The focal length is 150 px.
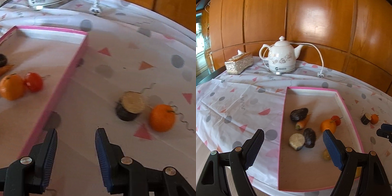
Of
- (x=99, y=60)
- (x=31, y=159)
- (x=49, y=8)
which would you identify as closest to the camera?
(x=31, y=159)

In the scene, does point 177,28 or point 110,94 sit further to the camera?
point 177,28

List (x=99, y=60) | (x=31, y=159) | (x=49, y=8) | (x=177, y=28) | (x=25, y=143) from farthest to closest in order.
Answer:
1. (x=49, y=8)
2. (x=177, y=28)
3. (x=99, y=60)
4. (x=25, y=143)
5. (x=31, y=159)

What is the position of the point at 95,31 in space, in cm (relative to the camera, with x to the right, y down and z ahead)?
(-0.2, -15.0, 31.6)

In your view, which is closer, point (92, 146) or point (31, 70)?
point (92, 146)

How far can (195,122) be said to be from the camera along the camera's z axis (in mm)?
219

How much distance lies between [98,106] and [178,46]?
0.743 feet

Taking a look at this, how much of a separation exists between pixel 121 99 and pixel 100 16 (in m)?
0.289

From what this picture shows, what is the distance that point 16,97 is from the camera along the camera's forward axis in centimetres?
19.5

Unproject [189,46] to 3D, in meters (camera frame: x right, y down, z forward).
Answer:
(0.238, -0.125, 0.313)

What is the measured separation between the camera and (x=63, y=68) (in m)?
0.248

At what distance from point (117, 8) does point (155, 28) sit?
0.483 feet

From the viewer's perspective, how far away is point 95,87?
237 mm

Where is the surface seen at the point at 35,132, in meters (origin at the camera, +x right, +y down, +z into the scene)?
(-0.072, 0.041, 0.160)

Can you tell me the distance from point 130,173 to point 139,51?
0.901ft

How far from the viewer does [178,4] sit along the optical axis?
31.3cm

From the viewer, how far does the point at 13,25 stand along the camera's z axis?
0.344 metres

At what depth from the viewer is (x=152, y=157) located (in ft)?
0.602

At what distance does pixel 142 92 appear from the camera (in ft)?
0.797

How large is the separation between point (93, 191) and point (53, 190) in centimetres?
4.6

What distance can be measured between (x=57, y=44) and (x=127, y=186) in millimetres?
283

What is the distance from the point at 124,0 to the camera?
38.4 cm

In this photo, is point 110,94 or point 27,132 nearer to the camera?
point 27,132
